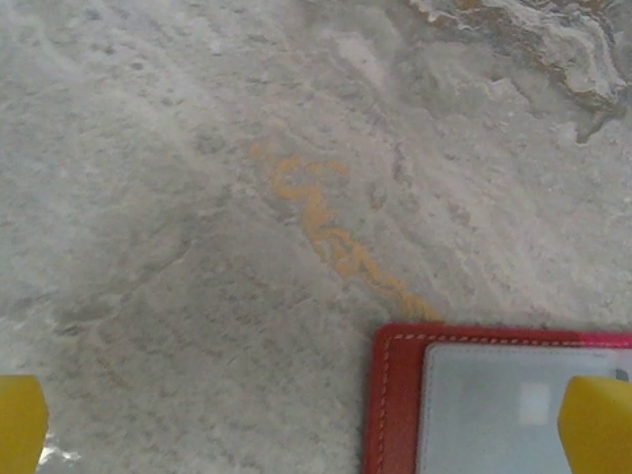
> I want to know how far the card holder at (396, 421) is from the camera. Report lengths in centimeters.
Approx. 14.3 cm
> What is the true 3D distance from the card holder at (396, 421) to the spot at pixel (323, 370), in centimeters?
Approx. 2.5 cm
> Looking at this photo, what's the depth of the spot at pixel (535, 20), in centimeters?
Approx. 14.9 cm
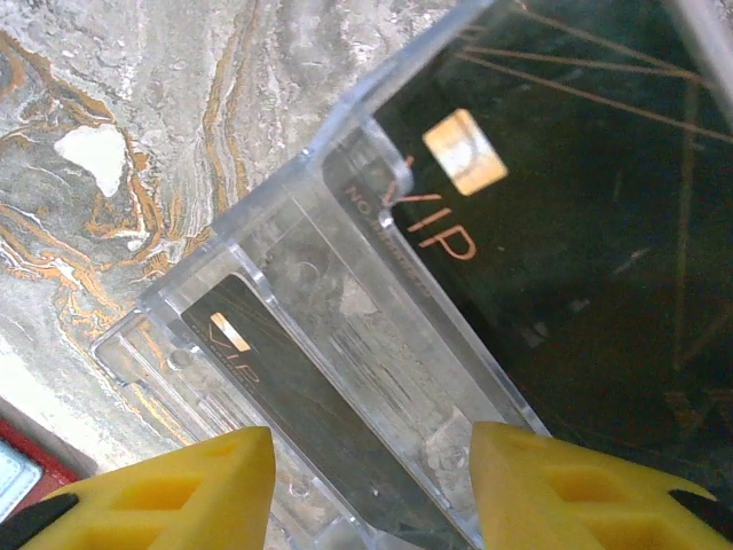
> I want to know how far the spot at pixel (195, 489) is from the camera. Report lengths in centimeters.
Approx. 7.1 cm
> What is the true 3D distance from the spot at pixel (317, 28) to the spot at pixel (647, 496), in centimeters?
Approx. 14.9 cm
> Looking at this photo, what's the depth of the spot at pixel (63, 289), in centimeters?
Approx. 13.8 cm
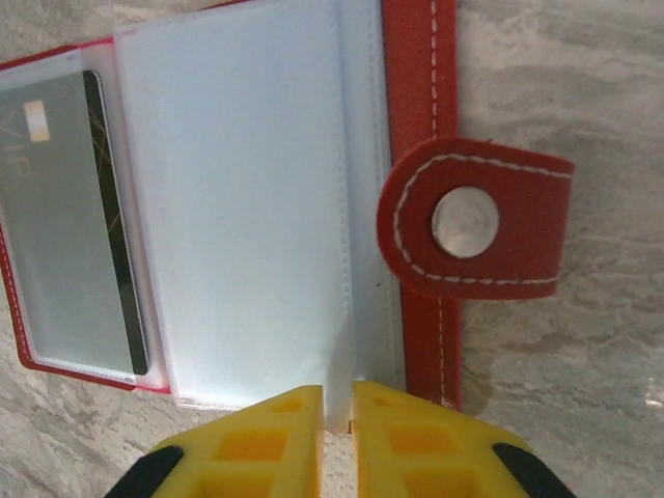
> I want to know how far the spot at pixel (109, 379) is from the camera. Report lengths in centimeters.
Approx. 13.3 cm
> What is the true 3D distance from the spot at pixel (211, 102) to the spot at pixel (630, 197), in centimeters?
Approx. 9.0 cm
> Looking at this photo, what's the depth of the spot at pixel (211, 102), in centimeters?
Approx. 9.7 cm
